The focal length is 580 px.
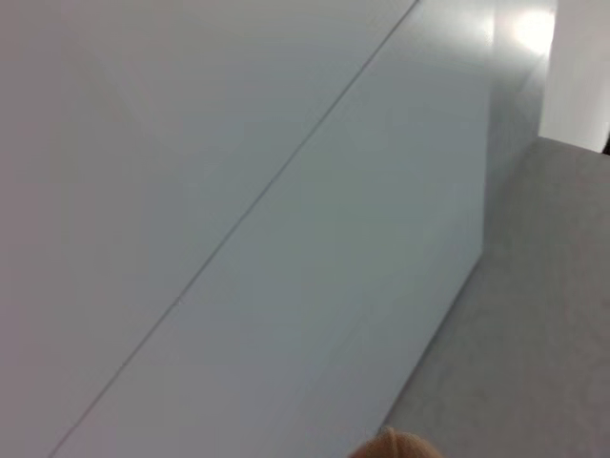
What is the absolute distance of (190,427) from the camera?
1.623ft

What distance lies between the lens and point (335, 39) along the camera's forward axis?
1.661 feet

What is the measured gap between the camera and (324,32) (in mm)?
492

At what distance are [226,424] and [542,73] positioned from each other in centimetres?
87.9

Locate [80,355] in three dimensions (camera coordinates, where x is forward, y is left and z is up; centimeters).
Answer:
(38.5, 14.3, -8.2)

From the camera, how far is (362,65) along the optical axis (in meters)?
0.550

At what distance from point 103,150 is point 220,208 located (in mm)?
117

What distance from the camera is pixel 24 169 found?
0.320 meters

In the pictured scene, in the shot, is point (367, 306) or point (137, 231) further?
point (367, 306)

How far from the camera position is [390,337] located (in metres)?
0.810

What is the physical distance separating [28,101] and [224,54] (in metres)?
0.145

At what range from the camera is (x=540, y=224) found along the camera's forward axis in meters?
1.065

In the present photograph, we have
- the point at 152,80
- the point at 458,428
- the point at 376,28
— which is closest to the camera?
the point at 152,80

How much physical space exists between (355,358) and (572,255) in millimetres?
494

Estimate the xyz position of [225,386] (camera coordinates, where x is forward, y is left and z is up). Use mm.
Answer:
(522, 66, -139)

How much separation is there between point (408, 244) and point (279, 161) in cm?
32.2

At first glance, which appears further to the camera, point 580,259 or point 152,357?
point 580,259

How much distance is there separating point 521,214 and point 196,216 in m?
0.823

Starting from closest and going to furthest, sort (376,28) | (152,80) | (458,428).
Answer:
1. (152,80)
2. (376,28)
3. (458,428)

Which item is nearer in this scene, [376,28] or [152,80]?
[152,80]

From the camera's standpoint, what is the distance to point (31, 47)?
0.304 meters

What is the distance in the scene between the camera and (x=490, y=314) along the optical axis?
98.4 cm

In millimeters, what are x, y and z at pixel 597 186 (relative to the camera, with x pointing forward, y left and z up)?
(1072, -545, 82)
